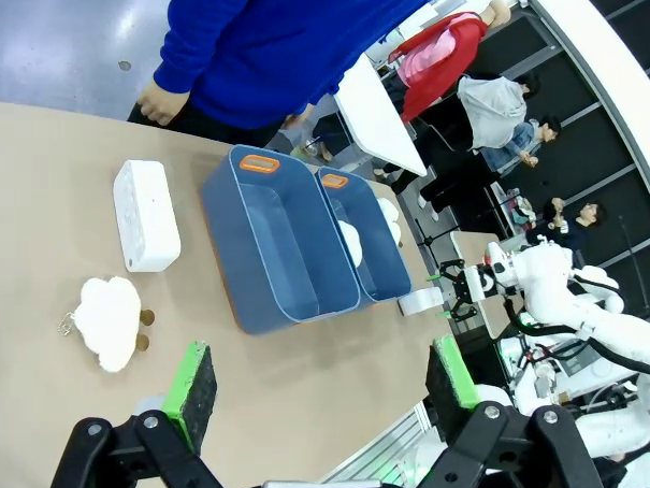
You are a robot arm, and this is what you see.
camera proximity the spot at pixel (x=297, y=444) vs the spot at pixel (x=391, y=317)	the spot at pixel (x=297, y=444)
depth of the spot at pixel (x=582, y=141)	343.3 cm
the spot at pixel (x=617, y=215) or the spot at pixel (x=284, y=474) in front	the spot at pixel (x=284, y=474)
the spot at pixel (x=554, y=181) depth	368.2 cm
sensor-to-spot at pixel (x=191, y=141) distance	62.1 cm
the spot at pixel (x=391, y=317) to the spot at pixel (x=297, y=444) dist	42.2 cm
3D distance between the spot at pixel (x=284, y=474) and the spot at pixel (x=191, y=141)	54.3 cm
